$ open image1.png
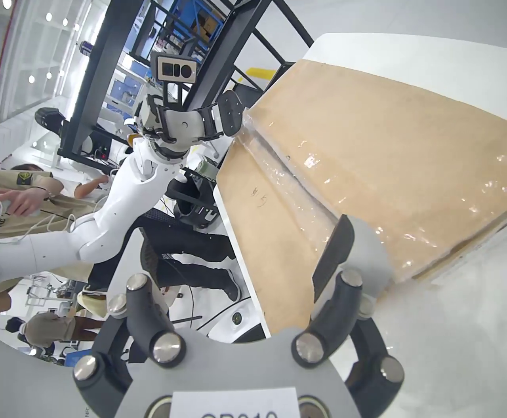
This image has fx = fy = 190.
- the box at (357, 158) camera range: 167mm
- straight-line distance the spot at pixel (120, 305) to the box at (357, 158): 193mm
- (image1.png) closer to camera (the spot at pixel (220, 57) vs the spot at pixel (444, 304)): The spot at pixel (444, 304)
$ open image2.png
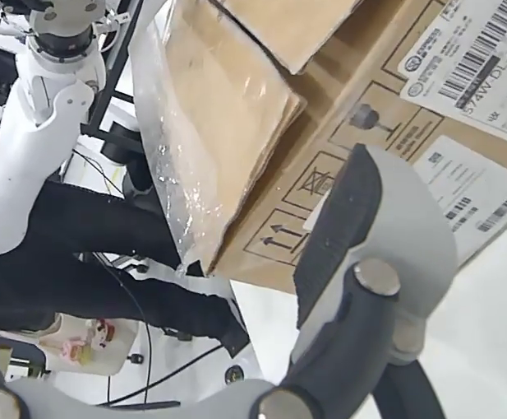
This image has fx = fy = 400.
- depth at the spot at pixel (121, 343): 1337mm
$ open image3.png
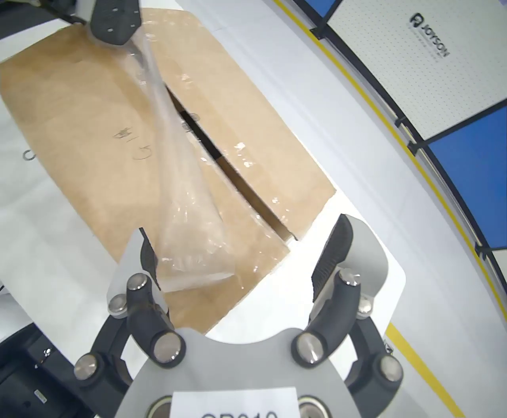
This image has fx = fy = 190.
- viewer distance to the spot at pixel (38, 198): 266mm
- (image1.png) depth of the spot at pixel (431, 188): 121mm
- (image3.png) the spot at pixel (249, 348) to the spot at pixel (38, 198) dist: 382mm
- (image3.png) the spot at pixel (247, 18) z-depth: 1469mm
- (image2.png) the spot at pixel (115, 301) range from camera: 1072mm
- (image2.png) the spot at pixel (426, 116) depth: 205mm
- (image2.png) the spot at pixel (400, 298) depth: 82mm
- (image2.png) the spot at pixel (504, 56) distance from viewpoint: 193mm
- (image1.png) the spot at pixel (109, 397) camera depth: 58mm
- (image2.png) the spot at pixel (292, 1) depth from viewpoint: 202mm
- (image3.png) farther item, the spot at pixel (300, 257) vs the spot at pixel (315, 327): The spot at pixel (300, 257)
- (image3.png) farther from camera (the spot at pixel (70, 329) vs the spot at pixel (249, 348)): The spot at pixel (70, 329)
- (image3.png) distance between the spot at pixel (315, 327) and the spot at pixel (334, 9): 2455mm
